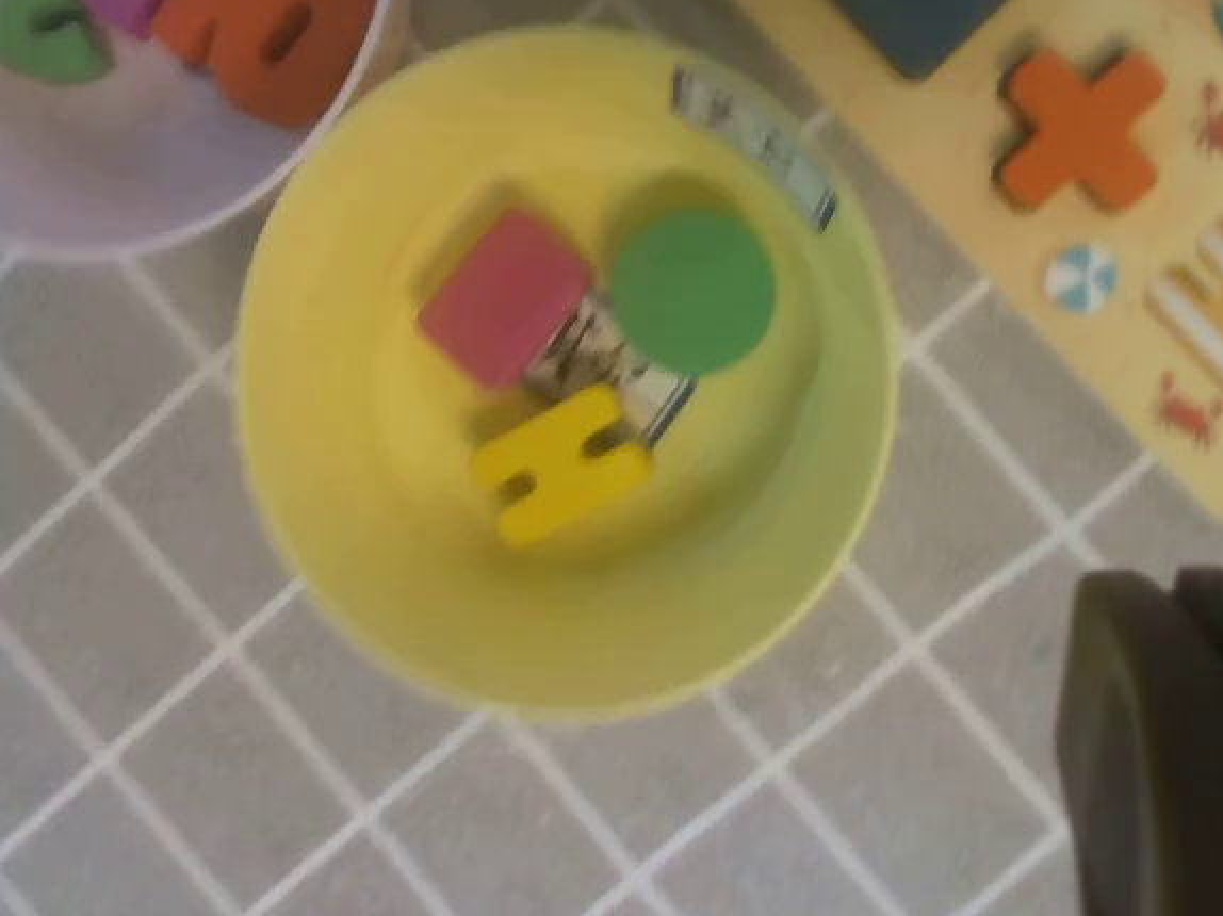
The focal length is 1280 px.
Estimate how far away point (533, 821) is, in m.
0.285
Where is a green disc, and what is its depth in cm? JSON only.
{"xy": [695, 290], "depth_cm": 26.1}
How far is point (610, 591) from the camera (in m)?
0.267
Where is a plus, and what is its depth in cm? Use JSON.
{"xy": [1081, 122], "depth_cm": 25.2}
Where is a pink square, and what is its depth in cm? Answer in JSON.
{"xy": [506, 299], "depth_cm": 26.5}
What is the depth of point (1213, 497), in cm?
26.1
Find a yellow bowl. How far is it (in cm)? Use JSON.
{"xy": [341, 429], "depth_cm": 26.3}
